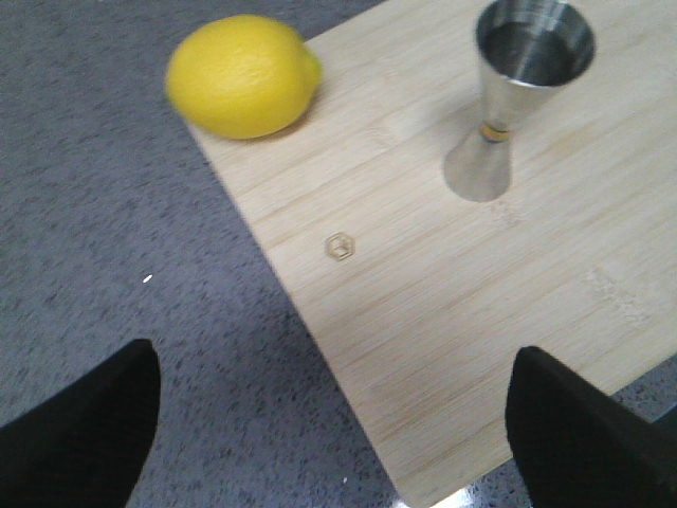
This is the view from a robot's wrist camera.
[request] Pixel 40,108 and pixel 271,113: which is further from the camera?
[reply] pixel 40,108
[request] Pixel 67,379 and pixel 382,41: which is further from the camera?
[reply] pixel 382,41
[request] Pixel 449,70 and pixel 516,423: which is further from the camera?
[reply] pixel 449,70
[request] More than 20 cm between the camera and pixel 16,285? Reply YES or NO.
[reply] YES
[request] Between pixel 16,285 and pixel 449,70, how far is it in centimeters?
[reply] roughly 30.1 cm
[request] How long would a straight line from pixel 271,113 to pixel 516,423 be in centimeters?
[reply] roughly 21.8 cm
